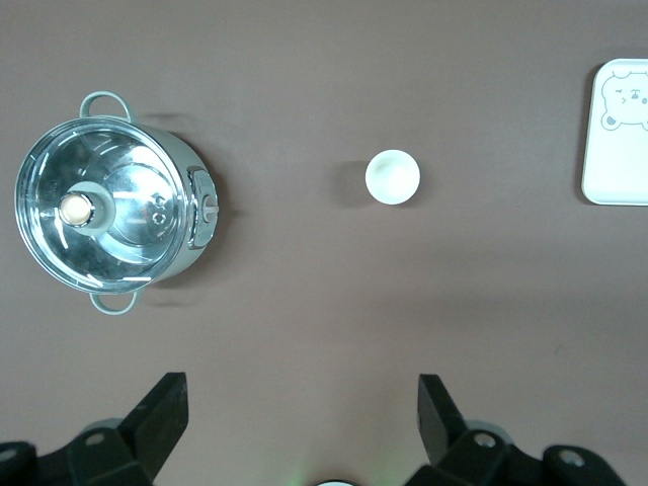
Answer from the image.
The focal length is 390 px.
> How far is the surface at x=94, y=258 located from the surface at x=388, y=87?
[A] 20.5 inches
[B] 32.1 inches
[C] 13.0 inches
[A]
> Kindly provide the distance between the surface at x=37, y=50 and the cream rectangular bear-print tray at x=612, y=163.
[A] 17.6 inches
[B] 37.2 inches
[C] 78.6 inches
[B]
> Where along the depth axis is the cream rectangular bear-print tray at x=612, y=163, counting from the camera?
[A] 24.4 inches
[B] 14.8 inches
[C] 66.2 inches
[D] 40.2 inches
[A]
